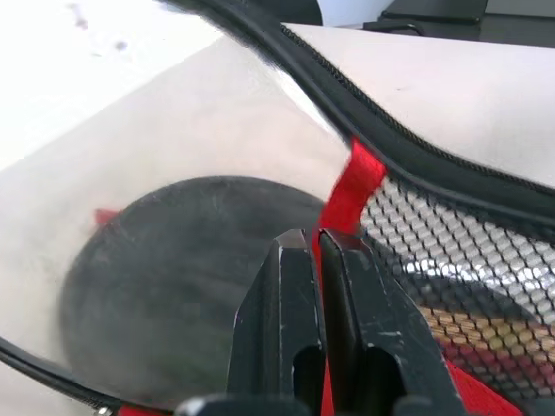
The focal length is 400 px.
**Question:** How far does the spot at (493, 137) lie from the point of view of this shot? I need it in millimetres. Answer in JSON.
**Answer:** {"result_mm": 383}

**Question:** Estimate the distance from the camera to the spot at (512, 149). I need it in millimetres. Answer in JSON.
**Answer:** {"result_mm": 365}

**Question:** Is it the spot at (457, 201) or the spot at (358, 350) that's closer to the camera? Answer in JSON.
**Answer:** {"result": "spot at (358, 350)"}

